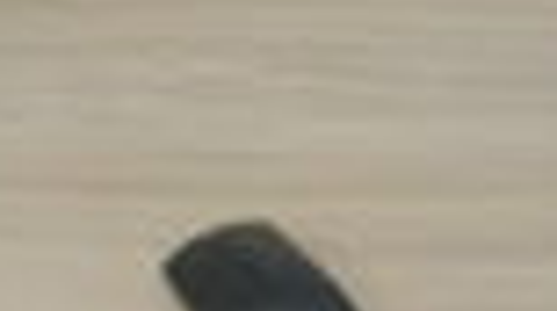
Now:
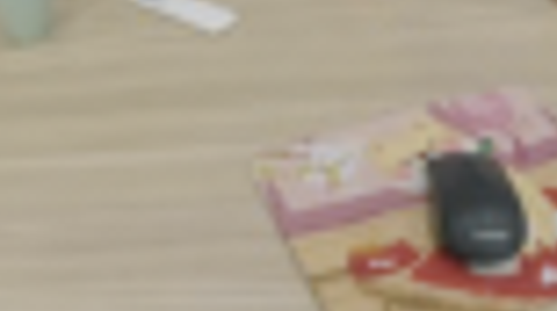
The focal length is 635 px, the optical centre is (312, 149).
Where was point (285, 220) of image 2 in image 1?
out of view
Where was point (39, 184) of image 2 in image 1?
[417, 32]
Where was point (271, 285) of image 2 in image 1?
out of view
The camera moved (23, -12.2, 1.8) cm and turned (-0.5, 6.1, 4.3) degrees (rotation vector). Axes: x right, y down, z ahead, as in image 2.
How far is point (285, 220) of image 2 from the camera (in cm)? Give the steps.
Same point in image 1: out of view, so can't triangulate
Estimated depth: about 42.3 cm
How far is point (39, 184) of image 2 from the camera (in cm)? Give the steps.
Same point in image 1: (417, 32)
Lens distortion: too large to triangulate
Estimated depth: about 45.2 cm
